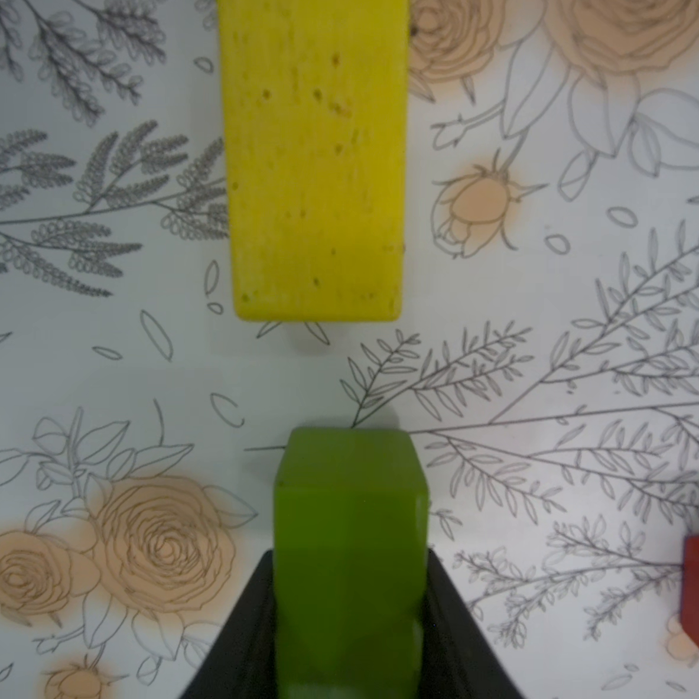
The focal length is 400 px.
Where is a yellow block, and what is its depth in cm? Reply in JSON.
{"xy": [314, 47], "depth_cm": 6.1}
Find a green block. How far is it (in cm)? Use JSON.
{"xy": [350, 493], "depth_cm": 7.5}
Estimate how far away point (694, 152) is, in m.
0.090
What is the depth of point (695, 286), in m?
0.096
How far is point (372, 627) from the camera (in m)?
0.078
